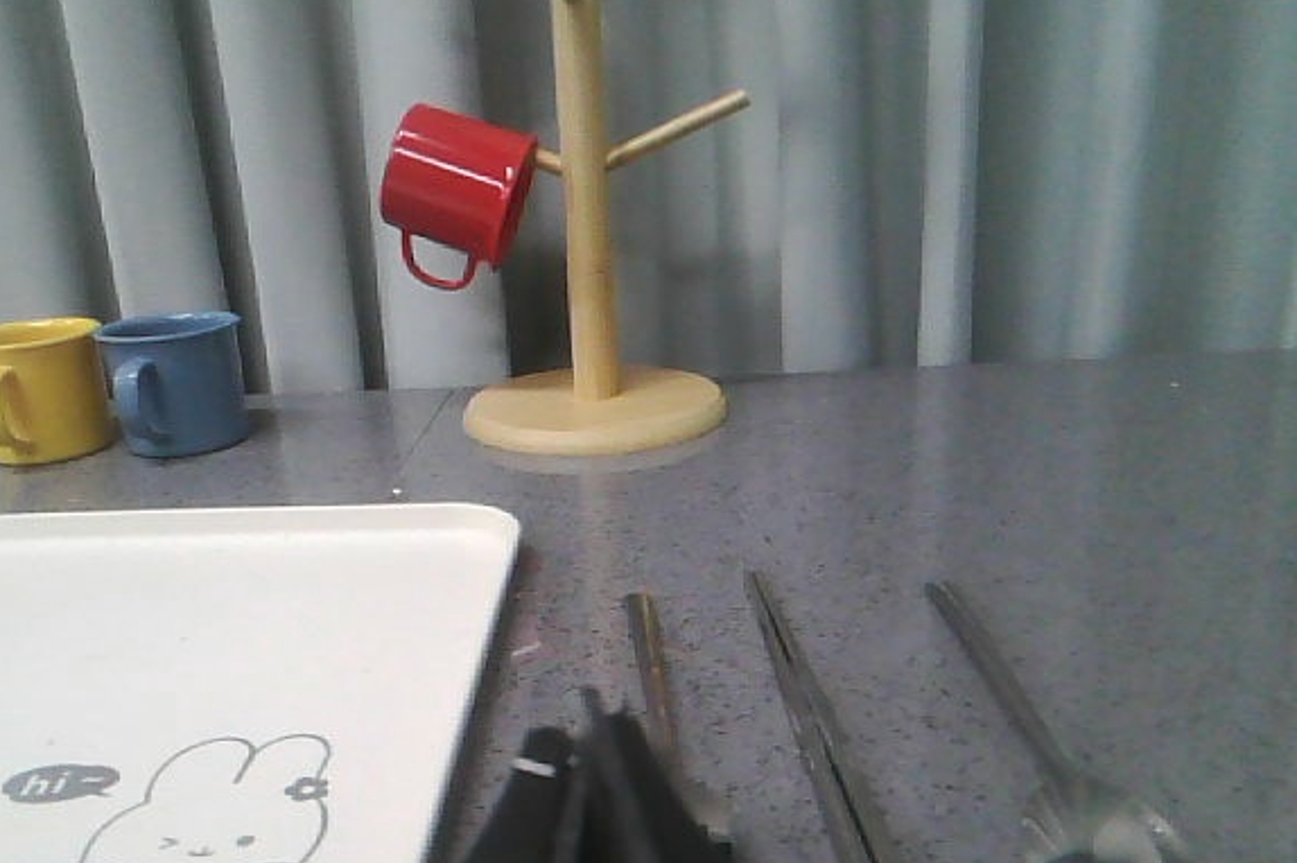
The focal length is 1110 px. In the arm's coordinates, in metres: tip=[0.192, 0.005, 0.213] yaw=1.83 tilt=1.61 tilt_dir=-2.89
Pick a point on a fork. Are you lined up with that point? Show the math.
Fork: at (658, 690)
Spot straight below the gripper: below the image
Gap right in the image ≈ 0.016 m
Gap up in the image ≈ 0.207 m
Image right, in the arm's axes = (cos(yaw), sin(yaw)) = (cos(1.83), sin(1.83)) = (-0.256, 0.967)
Image up, in the arm's axes = (-sin(yaw), cos(yaw)) = (-0.967, -0.256)
Move = gap right * image right + gap up * image up = 0.016 * (-0.256, 0.967) + 0.207 * (-0.967, -0.256) = (-0.204, -0.038) m
Goal = tip + move = (0.192, 0.005) + (-0.204, -0.038) = (-0.012, -0.033) m
Length of the move = sqrt((-0.204)^2 + (-0.038)^2) = 0.208 m
Lined up (within 0.02 m)? 0.208 >= 0.02, so no
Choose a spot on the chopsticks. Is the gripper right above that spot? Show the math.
Chopsticks: at (828, 744)
Spot straight below the gripper: below the image
Gap right in the image ≈ 0.060 m
Gap up in the image ≈ 0.171 m
Image right, in the arm's axes = (cos(yaw), sin(yaw)) = (cos(1.83), sin(1.83)) = (-0.256, 0.967)
Image up, in the arm's axes = (-sin(yaw), cos(yaw)) = (-0.967, -0.256)
Move = gap right * image right + gap up * image up = 0.060 * (-0.256, 0.967) + 0.171 * (-0.967, -0.256) = (-0.181, 0.014) m
Goal = tip + move = (0.192, 0.005) + (-0.181, 0.014) = (0.011, 0.019) m
Length of the move = sqrt((-0.181)^2 + 0.014^2) = 0.182 m
Lined up (within 0.02 m)? 0.182 >= 0.02, so no
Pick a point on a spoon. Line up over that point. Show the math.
Spoon: at (1083, 834)
Spot straight below the gripper: below the image
Gap right in the image ≈ 0.111 m
Gap up in the image ≈ 0.129 m
Image right, in the arm's axes = (cos(yaw), sin(yaw)) = (cos(1.83), sin(1.83)) = (-0.256, 0.967)
Image up, in the arm's axes = (-sin(yaw), cos(yaw)) = (-0.967, -0.256)
Move = gap right * image right + gap up * image up = 0.111 * (-0.256, 0.967) + 0.129 * (-0.967, -0.256) = (-0.153, 0.074) m
Goal = tip + move = (0.192, 0.005) + (-0.153, 0.074) = (0.039, 0.079) m
Length of the move = sqrt((-0.153)^2 + 0.074^2) = 0.170 m
Lined up already (within 0.02 m)? 0.170 >= 0.02, so no
